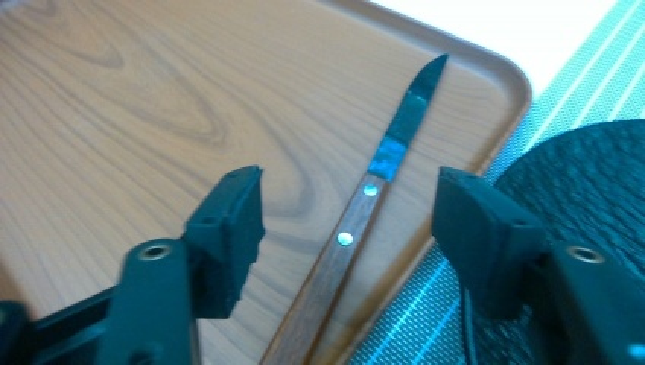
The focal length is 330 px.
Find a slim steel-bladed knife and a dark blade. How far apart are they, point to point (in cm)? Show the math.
Slim steel-bladed knife: pixel (292, 345), depth: about 11.8 cm
Dark blade: pixel (408, 117), depth: about 18.2 cm
Offset across the image: about 11.1 cm
Depth offset = 18.2 - 11.8 = 6.4 cm
Total distance = sqrt(offset across the image^2 + depth offset^2) = sqrt(11.1^2 + 6.4^2) = 12.8 cm
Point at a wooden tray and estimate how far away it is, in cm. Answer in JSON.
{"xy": [162, 93], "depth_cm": 20.7}
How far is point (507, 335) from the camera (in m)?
0.112
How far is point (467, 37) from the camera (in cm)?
23.0
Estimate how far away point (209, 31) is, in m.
0.240
